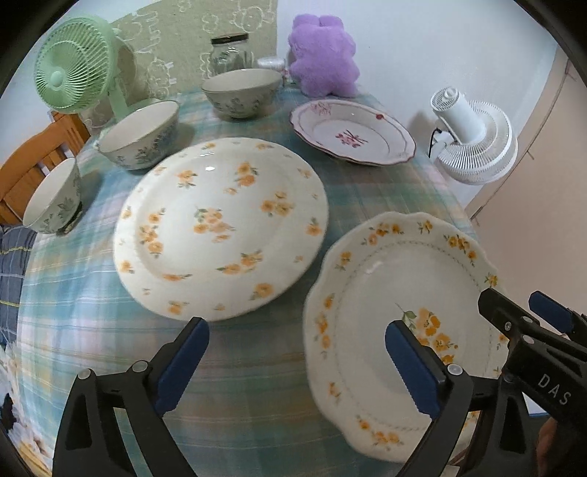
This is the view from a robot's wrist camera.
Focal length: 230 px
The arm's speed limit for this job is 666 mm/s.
Q: distance between the pink-flowered plate located at (352, 135) and the round flowered plate located at (219, 228)? Roughly is fine. Spell it out.
Twenty-four centimetres
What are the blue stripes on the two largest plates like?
The two largest plates have no blue stripes; they are decorated with orange and yellow flowers.
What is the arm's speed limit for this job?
The arm's speed limit is 666 mm/s.
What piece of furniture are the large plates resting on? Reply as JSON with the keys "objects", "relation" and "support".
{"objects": "large plates", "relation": "on", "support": "table"}
Which one's further back, the pink-flowered plate located at (352, 135) or the round flowered plate located at (219, 228)?
The pink-flowered plate
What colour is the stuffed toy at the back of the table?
The stuffed toy is purple.
Where along the depth axis is pixel (476, 150), counting from the camera? Roughly is fine. Spell it out.
Forty centimetres
